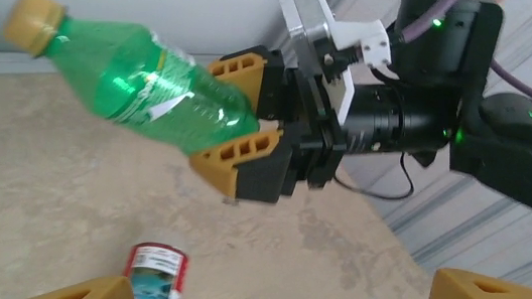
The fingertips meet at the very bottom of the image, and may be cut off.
Tell me how the hand must move, in its own frame, to be at the green bottle at (158, 93). (Unit: millimetres) Return JSON. Positive means right and down and forward. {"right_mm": -69, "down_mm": 0, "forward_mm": 145}
